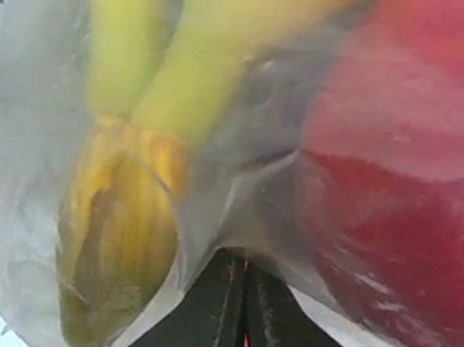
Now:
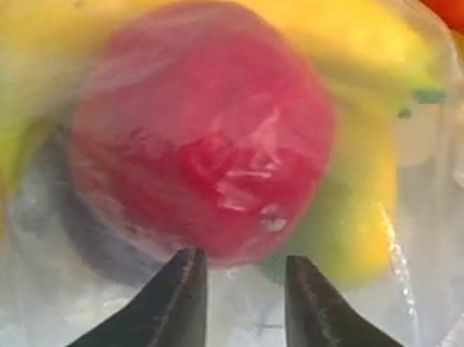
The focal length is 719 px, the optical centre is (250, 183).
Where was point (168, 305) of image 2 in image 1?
on the gripper
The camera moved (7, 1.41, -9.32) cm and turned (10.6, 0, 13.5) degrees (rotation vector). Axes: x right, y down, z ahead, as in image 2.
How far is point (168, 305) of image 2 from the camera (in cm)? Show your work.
Match in image 1: it moves with the camera, so can't triangulate
Depth ≈ 11.0 cm
